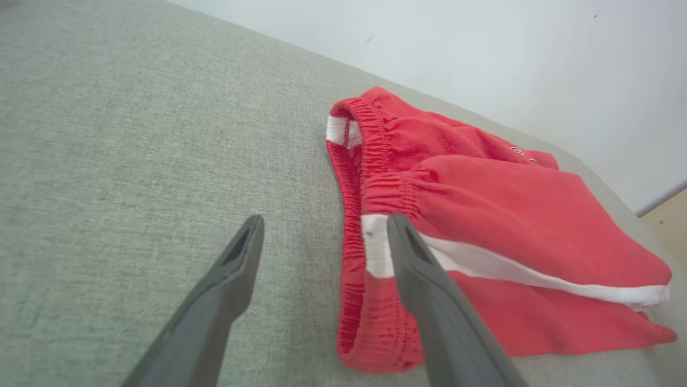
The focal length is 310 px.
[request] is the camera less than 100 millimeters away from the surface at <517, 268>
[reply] No
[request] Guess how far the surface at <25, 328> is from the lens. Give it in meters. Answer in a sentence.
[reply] Looking through the camera, the surface at <25, 328> is about 0.091 meters away.
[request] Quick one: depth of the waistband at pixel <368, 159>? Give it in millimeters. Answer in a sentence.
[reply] From where the picture was taken, the waistband at pixel <368, 159> is about 180 millimeters away.
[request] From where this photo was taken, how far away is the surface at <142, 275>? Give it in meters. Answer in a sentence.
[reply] The range from the camera to the surface at <142, 275> is 0.117 meters.
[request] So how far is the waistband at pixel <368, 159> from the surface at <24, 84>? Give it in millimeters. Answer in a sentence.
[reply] The waistband at pixel <368, 159> and the surface at <24, 84> are 196 millimeters apart.
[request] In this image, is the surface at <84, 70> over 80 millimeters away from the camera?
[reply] Yes
